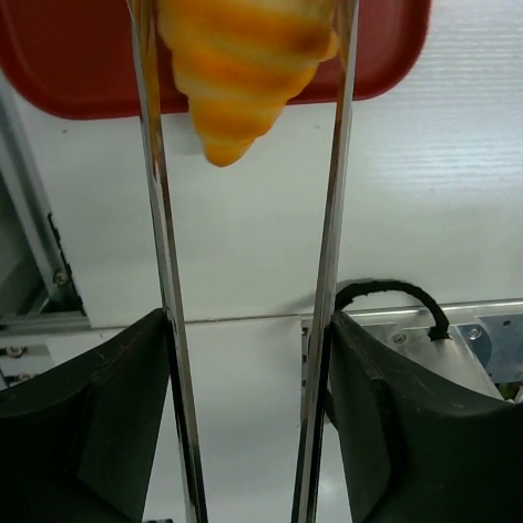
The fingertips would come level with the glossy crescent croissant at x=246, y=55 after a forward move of 106 mm.
